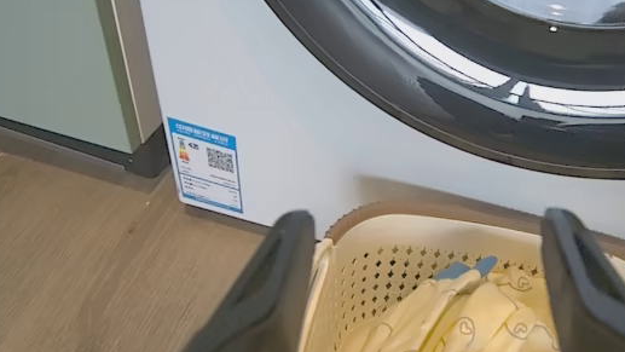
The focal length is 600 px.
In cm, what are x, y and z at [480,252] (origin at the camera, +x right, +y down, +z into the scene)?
(14.4, 6.7, 49.7)

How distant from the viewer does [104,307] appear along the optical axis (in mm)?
620

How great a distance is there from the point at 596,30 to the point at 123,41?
38.9cm

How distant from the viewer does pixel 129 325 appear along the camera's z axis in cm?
60.4

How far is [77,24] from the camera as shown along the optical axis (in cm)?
53.2

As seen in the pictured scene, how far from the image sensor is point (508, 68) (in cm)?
37.5

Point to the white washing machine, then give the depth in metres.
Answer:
[237,79], 0.500 metres

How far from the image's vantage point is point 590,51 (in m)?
0.355

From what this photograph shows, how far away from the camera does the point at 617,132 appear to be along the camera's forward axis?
0.357m

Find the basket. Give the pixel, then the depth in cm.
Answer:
(406, 260), 51.2 cm

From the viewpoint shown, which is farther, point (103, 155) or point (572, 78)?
point (103, 155)

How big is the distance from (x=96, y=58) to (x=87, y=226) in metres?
0.216

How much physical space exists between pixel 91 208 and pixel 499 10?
1.689ft

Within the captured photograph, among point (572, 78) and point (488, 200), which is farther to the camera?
point (488, 200)

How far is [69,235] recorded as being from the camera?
27.00 inches

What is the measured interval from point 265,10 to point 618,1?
0.246 metres

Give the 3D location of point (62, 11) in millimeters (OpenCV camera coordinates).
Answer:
(-205, -137, 525)

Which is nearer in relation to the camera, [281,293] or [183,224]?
[281,293]

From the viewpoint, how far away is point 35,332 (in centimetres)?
60.9
